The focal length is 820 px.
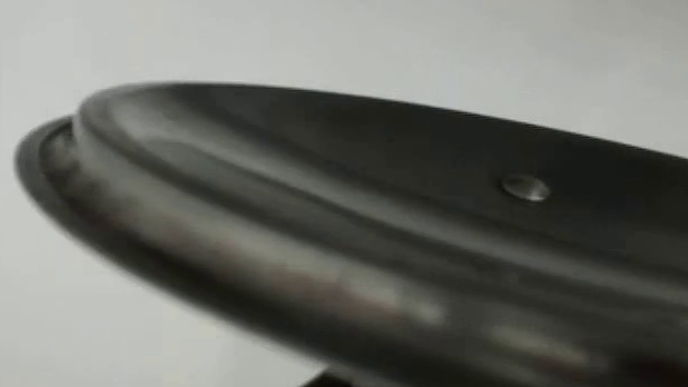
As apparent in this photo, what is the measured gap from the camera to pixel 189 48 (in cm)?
57.3

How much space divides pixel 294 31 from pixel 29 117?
22.4 centimetres

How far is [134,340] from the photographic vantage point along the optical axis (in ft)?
2.143

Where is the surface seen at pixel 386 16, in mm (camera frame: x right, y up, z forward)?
(28, 113, 527)

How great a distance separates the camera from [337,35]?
541 millimetres

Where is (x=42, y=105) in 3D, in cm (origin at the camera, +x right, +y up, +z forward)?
(-22.5, 6.6, 61.9)

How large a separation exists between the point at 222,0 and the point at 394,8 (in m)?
0.120

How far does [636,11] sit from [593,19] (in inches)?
0.95

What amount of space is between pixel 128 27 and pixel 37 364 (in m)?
0.301

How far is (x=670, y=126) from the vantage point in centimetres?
49.2

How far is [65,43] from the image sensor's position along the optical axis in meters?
0.600

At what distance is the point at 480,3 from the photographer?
50.8 cm

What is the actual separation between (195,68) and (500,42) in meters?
0.211

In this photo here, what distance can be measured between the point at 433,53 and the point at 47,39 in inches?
11.22

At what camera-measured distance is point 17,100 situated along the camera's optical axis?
0.625 meters

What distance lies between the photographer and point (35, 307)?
2.210 ft

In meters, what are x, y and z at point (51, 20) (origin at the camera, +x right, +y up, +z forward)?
(-0.210, 0.124, 0.598)

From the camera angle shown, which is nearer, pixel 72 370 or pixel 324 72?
pixel 324 72

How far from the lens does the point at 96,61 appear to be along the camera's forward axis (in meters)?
0.596
